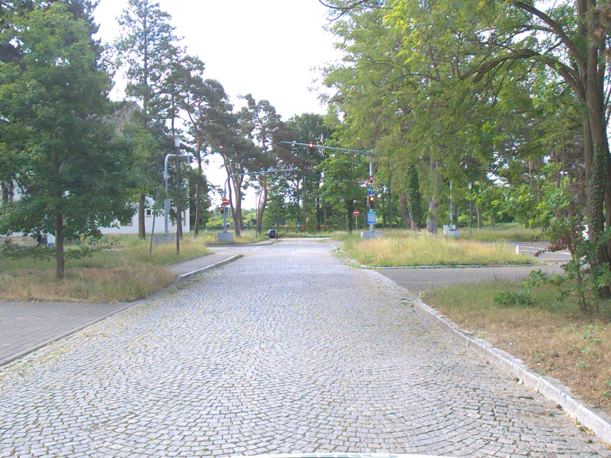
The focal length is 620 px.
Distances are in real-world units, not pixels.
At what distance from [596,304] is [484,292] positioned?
240cm

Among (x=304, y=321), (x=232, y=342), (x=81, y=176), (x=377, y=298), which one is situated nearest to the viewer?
(x=232, y=342)

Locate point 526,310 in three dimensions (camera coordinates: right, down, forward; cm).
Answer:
(342, 120, 947)

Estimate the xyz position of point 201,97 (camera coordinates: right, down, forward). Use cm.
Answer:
(-1017, -1229, 6035)

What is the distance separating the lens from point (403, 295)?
1460 centimetres

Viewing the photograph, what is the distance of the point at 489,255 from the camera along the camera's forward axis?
24.9m

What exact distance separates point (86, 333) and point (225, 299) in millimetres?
4133

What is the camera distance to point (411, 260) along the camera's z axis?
24285 millimetres

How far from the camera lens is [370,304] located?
12471mm

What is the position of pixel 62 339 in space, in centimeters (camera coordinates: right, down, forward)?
(-375, 162, 959)

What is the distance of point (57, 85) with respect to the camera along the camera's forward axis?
56.7ft

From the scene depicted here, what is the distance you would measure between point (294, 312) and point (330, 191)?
63120 mm

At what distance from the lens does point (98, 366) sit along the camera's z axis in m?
7.18

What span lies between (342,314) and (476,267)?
13.6 meters

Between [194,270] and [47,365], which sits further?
[194,270]

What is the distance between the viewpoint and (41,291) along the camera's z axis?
14566 millimetres

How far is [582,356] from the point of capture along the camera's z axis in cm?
620

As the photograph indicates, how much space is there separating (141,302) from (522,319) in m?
8.79

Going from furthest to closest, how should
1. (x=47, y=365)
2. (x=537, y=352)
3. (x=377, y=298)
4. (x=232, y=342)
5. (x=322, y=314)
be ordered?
(x=377, y=298), (x=322, y=314), (x=232, y=342), (x=47, y=365), (x=537, y=352)

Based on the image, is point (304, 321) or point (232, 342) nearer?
point (232, 342)

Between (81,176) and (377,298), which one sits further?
(81,176)

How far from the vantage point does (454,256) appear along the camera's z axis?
2481cm

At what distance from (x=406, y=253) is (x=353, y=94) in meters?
12.2
